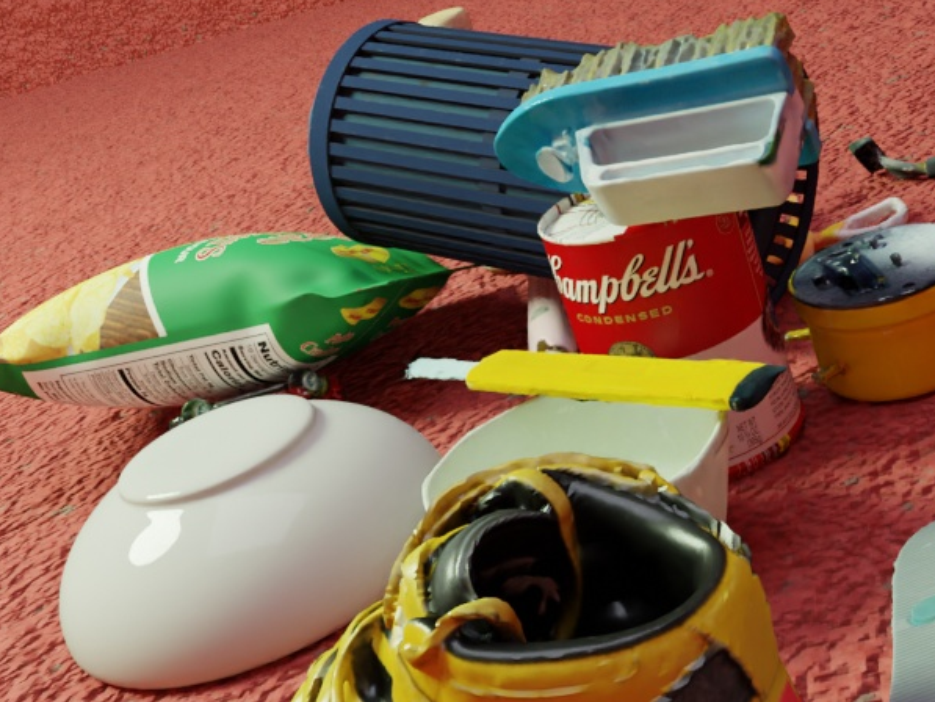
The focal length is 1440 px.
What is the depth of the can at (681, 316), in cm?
61.3
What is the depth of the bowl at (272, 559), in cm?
63.1
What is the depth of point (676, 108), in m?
0.540
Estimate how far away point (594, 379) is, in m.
0.553
